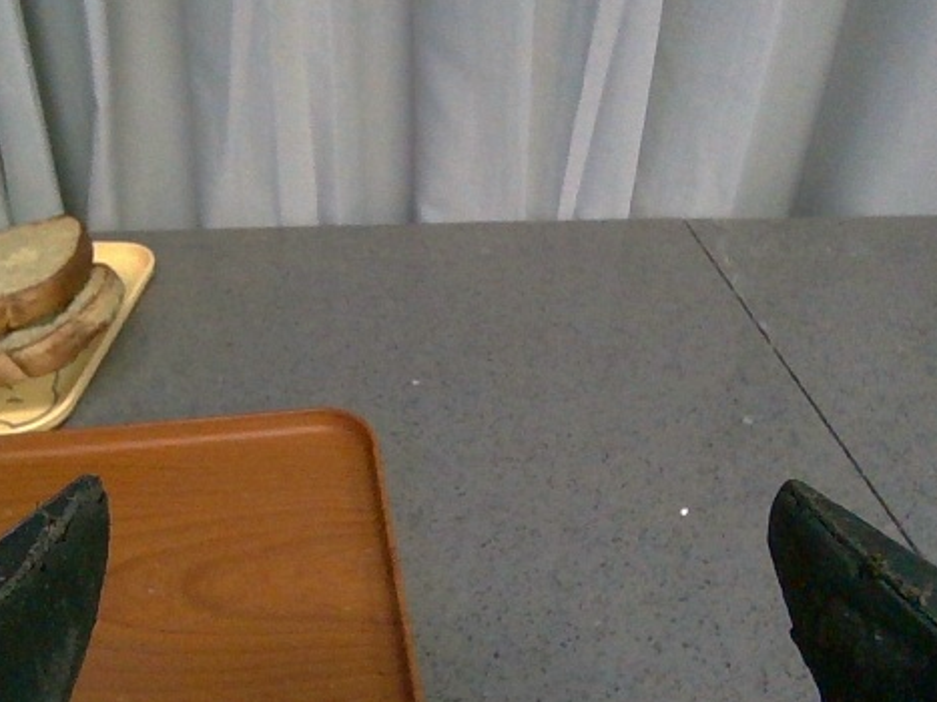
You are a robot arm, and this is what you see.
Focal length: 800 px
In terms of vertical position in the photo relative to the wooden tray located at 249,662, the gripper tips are further up.
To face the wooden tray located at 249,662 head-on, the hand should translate 6.2 cm to the left and 22.9 cm down.
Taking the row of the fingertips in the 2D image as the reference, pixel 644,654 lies below it.
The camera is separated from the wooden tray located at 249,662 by 34.3 cm.
